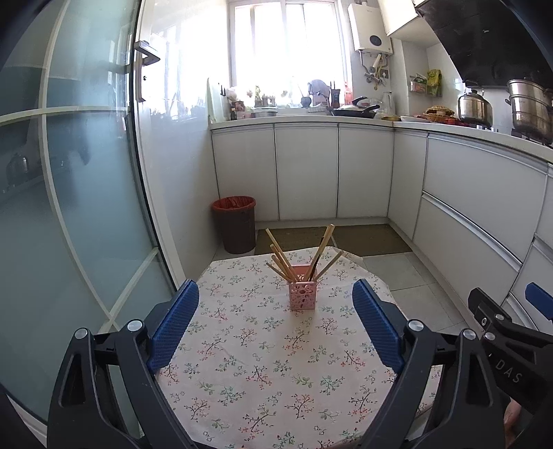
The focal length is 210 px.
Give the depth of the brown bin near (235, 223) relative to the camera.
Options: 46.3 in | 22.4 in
46.3 in
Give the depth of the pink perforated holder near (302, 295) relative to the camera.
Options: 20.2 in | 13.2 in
20.2 in
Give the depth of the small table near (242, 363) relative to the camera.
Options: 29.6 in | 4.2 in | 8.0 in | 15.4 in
15.4 in
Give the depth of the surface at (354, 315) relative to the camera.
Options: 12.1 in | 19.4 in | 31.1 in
19.4 in
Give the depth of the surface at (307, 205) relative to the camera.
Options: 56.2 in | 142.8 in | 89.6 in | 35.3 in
56.2 in
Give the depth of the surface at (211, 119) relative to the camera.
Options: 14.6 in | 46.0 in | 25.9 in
46.0 in
